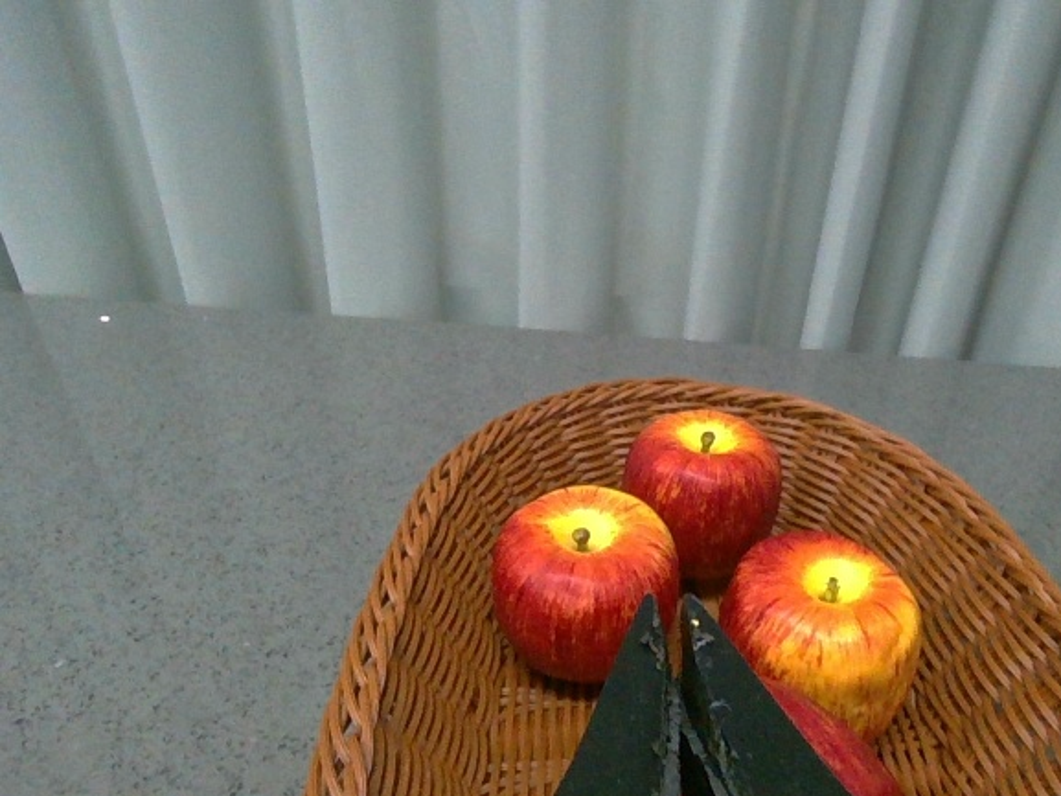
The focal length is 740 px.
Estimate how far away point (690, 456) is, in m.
0.299
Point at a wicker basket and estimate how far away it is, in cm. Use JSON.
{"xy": [1032, 758], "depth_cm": 23.3}
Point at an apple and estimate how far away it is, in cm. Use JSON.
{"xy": [578, 556], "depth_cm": 25.5}
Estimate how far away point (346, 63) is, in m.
0.526
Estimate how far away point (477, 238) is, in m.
0.637
